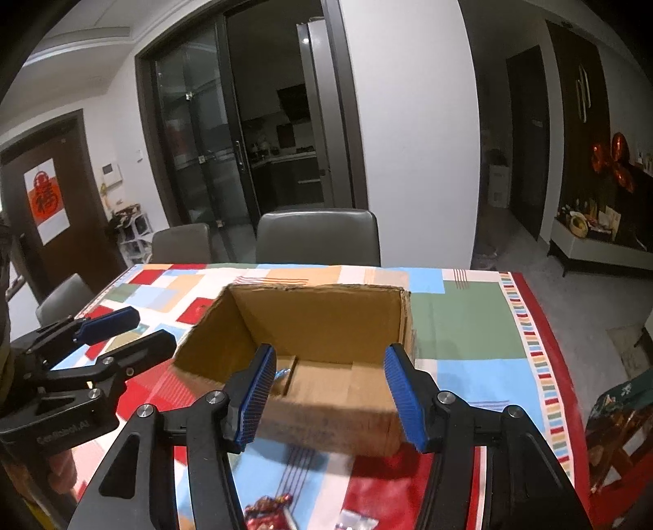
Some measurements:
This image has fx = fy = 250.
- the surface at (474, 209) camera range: 113.3 cm
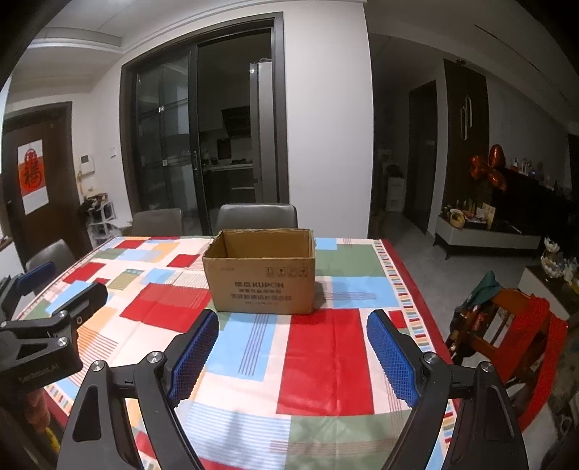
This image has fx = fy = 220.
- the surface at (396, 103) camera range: 277.9 cm
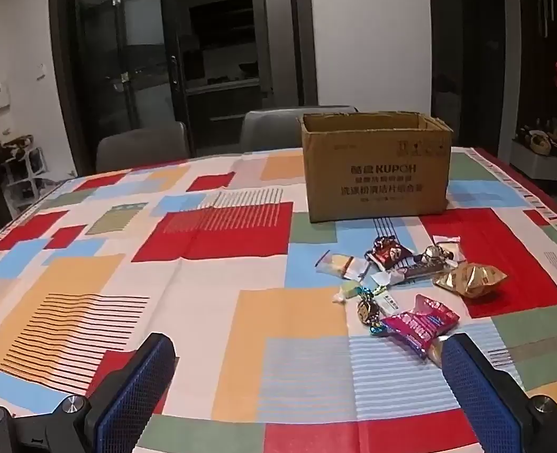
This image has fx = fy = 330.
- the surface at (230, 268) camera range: 44.4 cm
